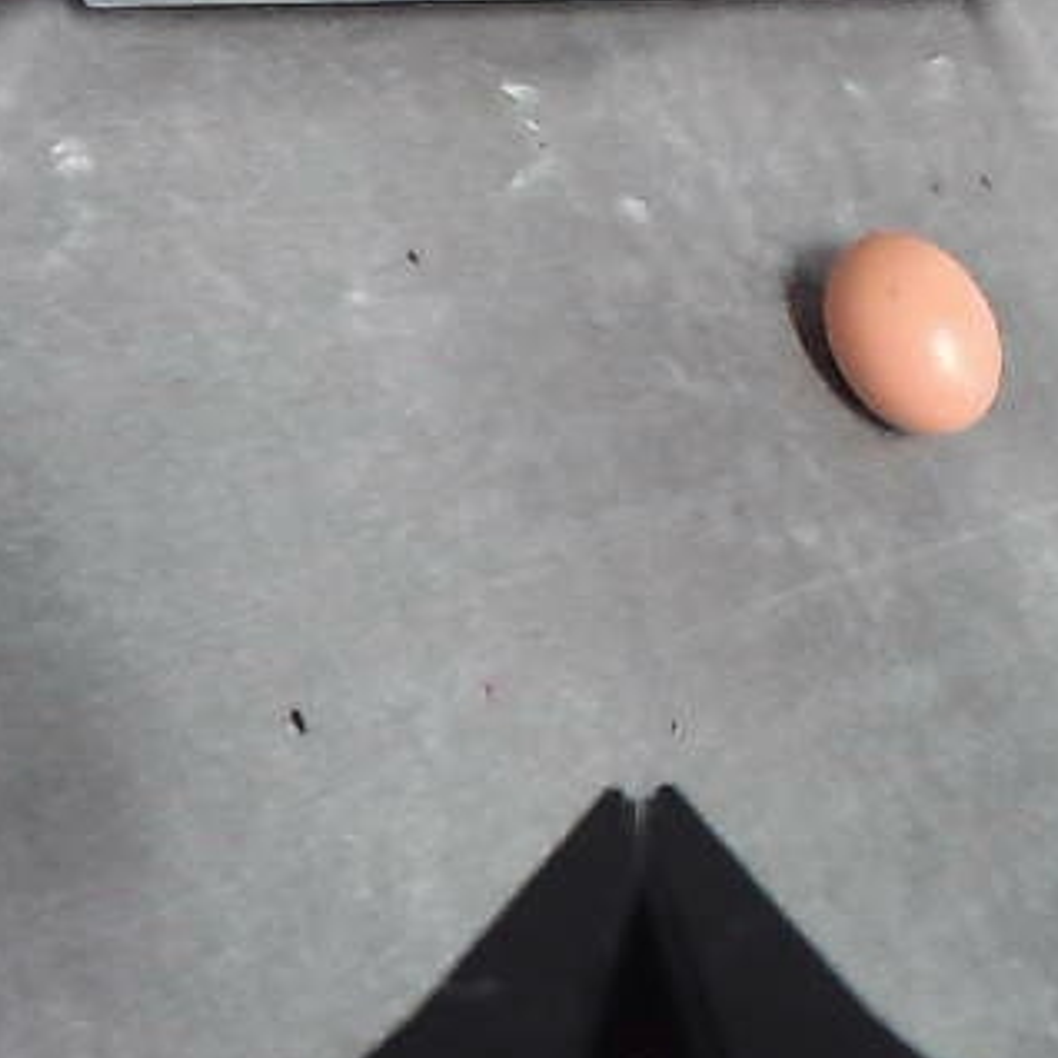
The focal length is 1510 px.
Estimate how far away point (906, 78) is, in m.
0.504
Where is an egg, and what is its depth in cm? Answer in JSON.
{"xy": [916, 331], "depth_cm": 41.0}
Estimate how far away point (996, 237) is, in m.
0.490
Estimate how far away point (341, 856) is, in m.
0.298
